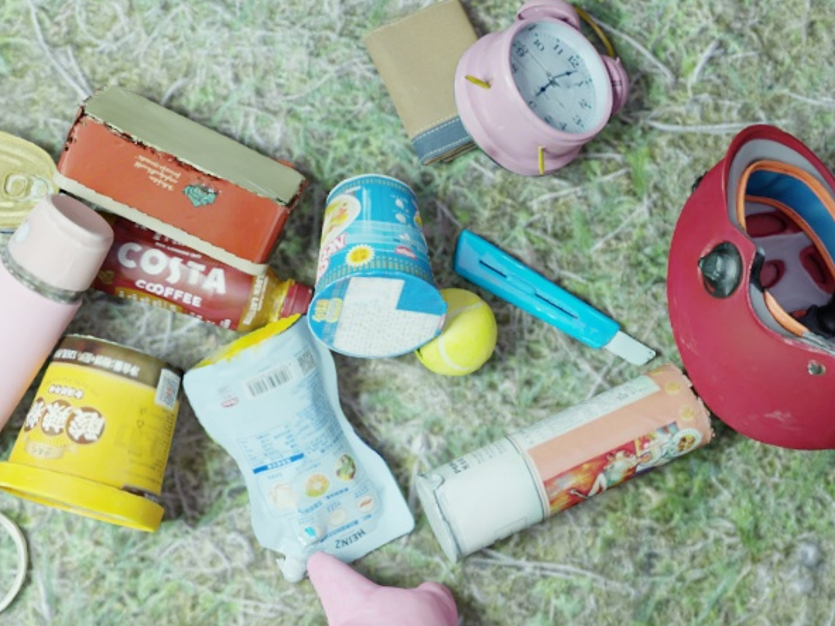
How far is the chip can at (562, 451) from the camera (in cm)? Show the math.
Edge pixels: (429, 523), (699, 398)
True size across the line of sight ≈ 22.1 cm
Apparent size = sqrt((699 - 429)^2 + (523 - 398)^2) = 298 px
Focal length ≈ 1300 px
Distance = focal length * true size / apparent size = 1300 * 22.1 / 298 = 96.4 cm
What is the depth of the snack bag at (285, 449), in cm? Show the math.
Edge pixels: (241, 337), (353, 561)
True size across the line of sight ≈ 18.3 cm
Apparent size = sqrt((353 - 241)^2 + (561 - 337)^2) = 250 px
Distance = focal length * true size / apparent size = 1300 * 18.3 / 250 = 95.2 cm
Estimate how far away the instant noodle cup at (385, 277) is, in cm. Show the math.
Edge pixels: (376, 174), (376, 358)
True size across the line of sight ≈ 13.4 cm
Apparent size = 358 - 174 = 184 px
Distance = focal length * true size / apparent size = 1300 * 13.4 / 184 = 94.7 cm
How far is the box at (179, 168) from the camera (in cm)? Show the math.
Edge pixels: (71, 128), (283, 227)
True size across the line of sight ≈ 17.1 cm
Apparent size = sqrt((283 - 71)^2 + (227 - 128)^2) = 234 px
Distance = focal length * true size / apparent size = 1300 * 17.1 / 234 = 95.0 cm
